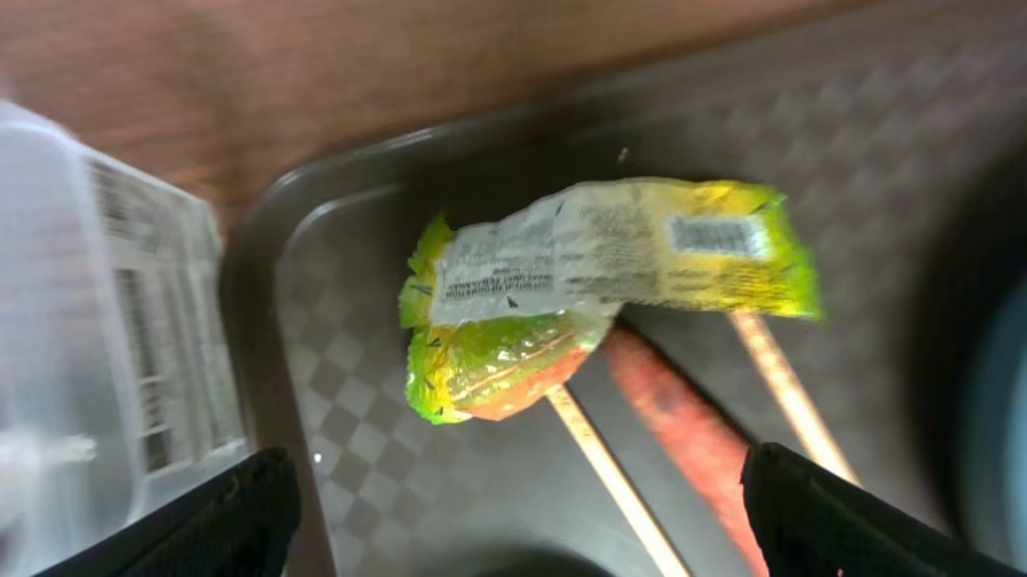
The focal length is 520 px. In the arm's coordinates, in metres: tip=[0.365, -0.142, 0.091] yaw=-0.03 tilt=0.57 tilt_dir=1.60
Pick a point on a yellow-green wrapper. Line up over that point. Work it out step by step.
Yellow-green wrapper: at (602, 273)
Going straight down, the gripper lands at: (523, 411)
Offset right in the image ≈ 0.024 m
Offset up in the image ≈ 0.045 m
Image right, in the arm's axes = (cos(yaw), sin(yaw)) = (cos(-0.03), sin(-0.03)) = (1.000, -0.030)
Image up, in the arm's axes = (-sin(yaw), cos(yaw)) = (0.030, 1.000)
Move = offset right × image right + offset up × image up = 0.024 × (1.000, -0.030) + 0.045 × (0.030, 1.000) = (0.025, 0.044) m
Goal = tip + move = (0.365, -0.142) + (0.025, 0.044) = (0.390, -0.098) m
Length of the move = √(0.025² + 0.044²) = 0.051 m
Lined up already (within 0.02 m)? 0.051 ≥ 0.02, so no
